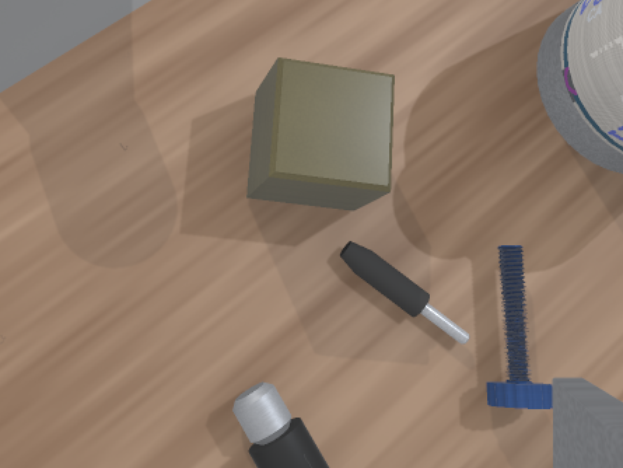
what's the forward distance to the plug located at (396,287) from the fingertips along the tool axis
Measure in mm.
110

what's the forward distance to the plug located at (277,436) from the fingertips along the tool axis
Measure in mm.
86

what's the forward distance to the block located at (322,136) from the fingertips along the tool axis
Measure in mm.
91

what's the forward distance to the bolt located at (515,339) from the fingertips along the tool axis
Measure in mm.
110

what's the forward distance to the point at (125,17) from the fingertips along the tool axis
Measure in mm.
127

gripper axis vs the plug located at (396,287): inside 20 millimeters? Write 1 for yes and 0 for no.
0

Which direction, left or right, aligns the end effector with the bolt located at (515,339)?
right

